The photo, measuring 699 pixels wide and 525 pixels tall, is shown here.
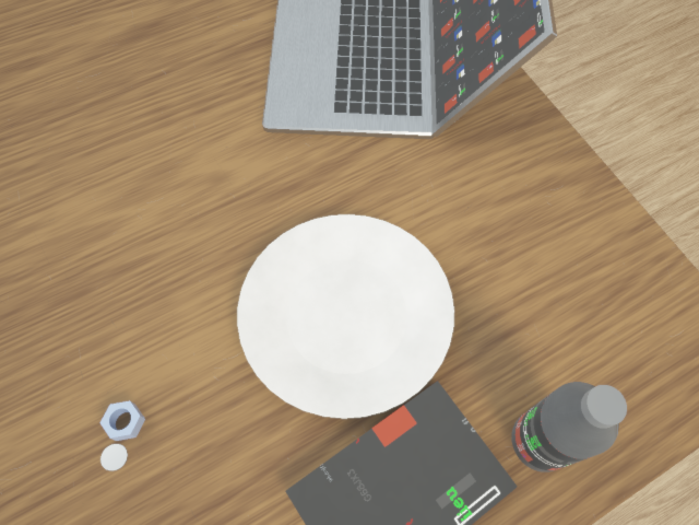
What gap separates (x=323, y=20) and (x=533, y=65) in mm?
1440

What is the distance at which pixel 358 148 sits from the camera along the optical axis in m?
0.735

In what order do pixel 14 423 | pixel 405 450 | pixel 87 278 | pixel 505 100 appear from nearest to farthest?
pixel 405 450, pixel 14 423, pixel 87 278, pixel 505 100

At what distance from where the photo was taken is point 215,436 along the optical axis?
0.586 metres

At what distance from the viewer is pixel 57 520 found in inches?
21.89

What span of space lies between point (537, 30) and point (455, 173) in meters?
0.189

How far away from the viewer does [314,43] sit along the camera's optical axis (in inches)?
31.24

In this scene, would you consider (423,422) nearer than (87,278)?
Yes

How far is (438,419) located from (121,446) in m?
0.306

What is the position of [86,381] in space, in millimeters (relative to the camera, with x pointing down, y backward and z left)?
(119, -611, 264)

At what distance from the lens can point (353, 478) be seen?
21.46 inches

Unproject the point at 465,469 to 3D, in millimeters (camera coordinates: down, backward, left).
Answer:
(193, -547, -109)

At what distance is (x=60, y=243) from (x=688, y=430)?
2.299 ft

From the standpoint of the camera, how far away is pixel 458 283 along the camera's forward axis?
65.6cm

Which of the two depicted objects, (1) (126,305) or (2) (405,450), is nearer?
(2) (405,450)

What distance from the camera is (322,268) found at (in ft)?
2.165

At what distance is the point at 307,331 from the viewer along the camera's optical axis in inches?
24.73
